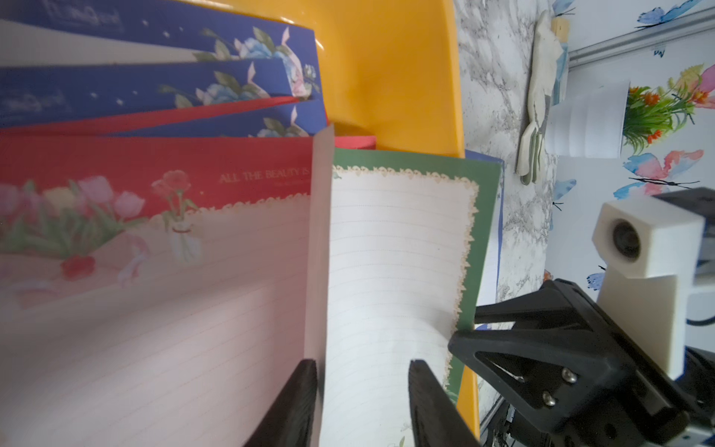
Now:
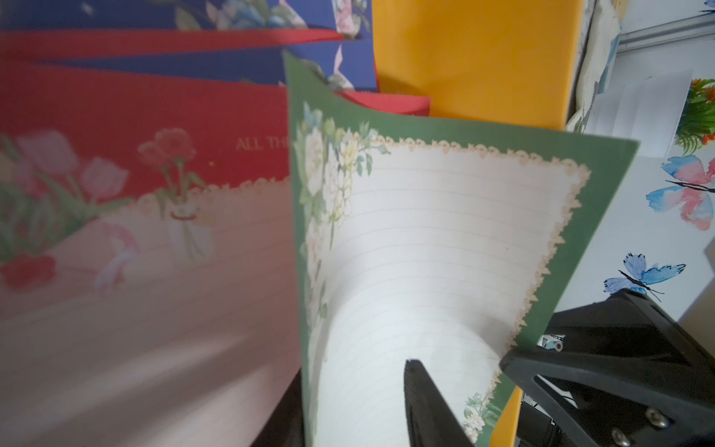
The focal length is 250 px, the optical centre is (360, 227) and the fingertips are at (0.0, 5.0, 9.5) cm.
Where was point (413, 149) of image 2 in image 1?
[359, 174]
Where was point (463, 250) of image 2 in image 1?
[406, 252]
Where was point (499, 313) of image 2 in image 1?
[442, 304]
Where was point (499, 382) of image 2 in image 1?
[451, 368]
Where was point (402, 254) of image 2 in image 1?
[358, 259]
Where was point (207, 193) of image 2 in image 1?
[198, 213]
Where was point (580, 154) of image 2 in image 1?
[470, 173]
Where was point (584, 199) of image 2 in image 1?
[479, 206]
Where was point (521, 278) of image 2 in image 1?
[452, 272]
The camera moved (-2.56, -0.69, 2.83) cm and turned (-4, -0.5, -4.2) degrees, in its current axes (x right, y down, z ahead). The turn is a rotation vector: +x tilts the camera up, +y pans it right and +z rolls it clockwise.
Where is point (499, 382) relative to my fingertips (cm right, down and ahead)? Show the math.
Match in image 1: (451, 368)
Lens distortion: small
Without the rotation = (451, 368) rotated by (4, 0.5, 4.2) degrees = (440, 352)
Parallax in x = 440 - 499 = -59 px
Pixels from centre = 440 - 360 = 80 px
Depth = (focal length * move right - pixels from centre * move ahead) / parallax = (250 * (-2.56) - 80 * 2.83) / (-59) = (-640 - 226.4) / (-59) = -866.4 / (-59) = 14.7 cm
Right of the camera: about 8.2 cm
Down from the camera: about 8.5 cm
From the fingertips = (right, down, depth) - fingertips = (8.2, 8.5, 14.7) - (0.0, 5.0, 9.5) = (8.2, 3.5, 5.2) cm
If I closed now, would that point be between the fingertips? no
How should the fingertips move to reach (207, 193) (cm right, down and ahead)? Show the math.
Match in image 1: (198, 213)
Lens distortion: small
Without the rotation = (198, 213) rotated by (4, 0.5, 4.2) degrees = (202, 184)
Parallax in y = 184 - 193 = -9 px, too small to triangulate
Depth by eye: about 7.7 cm
Right of the camera = (x - centre x) * depth / focal length = (207 - 360) * 7.7 / 250 = -4.7 cm
Down from the camera = (y - centre y) * depth / focal length = (193 - 227) * 7.7 / 250 = -1.0 cm
From the fingertips = (right, down, depth) - fingertips = (-4.7, -1.0, 7.7) - (0.0, 5.0, 9.5) = (-4.7, -6.0, -1.8) cm
If I closed now, would that point be between the fingertips? no
